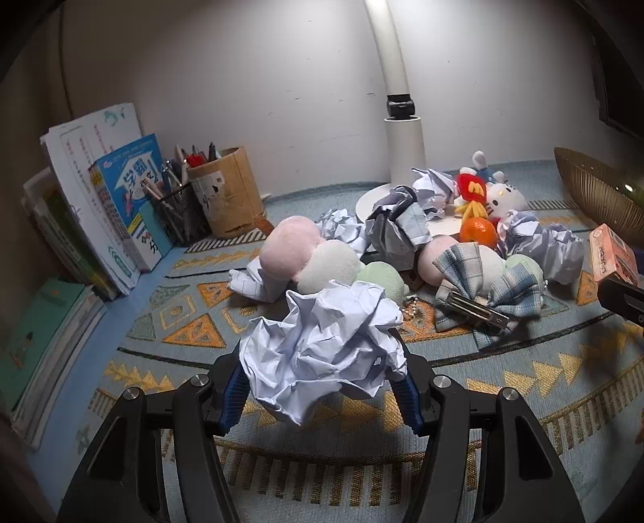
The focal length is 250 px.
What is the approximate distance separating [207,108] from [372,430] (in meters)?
0.56

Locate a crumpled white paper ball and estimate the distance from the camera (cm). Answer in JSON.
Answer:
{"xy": [322, 345], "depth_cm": 9.2}

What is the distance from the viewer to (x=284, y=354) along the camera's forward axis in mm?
99

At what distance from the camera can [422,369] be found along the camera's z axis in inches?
3.36

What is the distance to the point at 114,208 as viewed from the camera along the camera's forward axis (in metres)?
0.34

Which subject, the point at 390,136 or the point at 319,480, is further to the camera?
the point at 390,136

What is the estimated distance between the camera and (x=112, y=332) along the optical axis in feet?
0.98

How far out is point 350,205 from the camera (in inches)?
16.88

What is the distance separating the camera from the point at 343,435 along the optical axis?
5.85 inches

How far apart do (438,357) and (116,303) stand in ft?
1.78

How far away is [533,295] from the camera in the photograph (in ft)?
0.48

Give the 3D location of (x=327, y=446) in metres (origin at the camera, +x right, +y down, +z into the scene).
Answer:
(0.004, 0.125, 0.144)

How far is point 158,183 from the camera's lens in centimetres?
42.5

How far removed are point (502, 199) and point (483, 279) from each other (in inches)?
5.60

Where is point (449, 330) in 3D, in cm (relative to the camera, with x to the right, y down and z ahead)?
(11.2, 5.3, 19.5)

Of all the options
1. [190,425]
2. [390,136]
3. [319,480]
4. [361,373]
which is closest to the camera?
[190,425]

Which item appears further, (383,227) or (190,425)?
(383,227)

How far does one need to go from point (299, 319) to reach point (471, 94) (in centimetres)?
48.8
